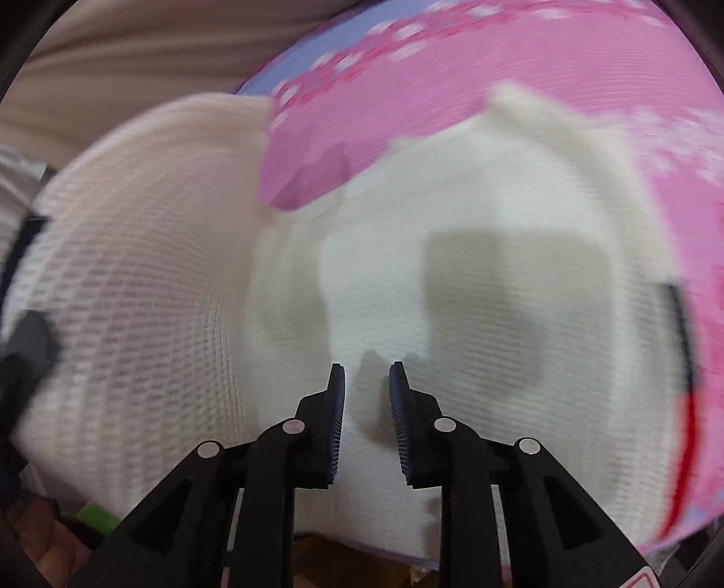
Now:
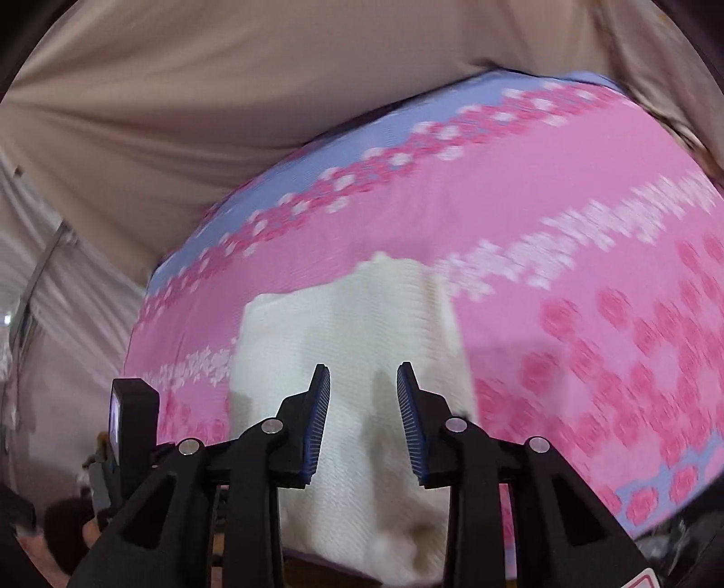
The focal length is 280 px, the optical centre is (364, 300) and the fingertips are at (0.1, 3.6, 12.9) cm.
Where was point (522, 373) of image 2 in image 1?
[714, 288]
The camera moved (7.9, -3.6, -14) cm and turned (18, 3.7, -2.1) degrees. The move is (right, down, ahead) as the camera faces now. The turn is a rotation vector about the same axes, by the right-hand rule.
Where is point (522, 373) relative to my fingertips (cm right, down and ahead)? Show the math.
Same point in image 1: (714, 288)
Lens distortion: too large to triangulate
Depth ≈ 19.5 cm
Right of the camera ≈ 12.9 cm
Down from the camera ≈ 6.0 cm
Offset = (right, down, depth) − fingertips = (12.9, 6.0, 19.5) − (0.1, 3.6, 12.9) = (12.8, 2.4, 6.6) cm
Is that point where the fingertips would close? no
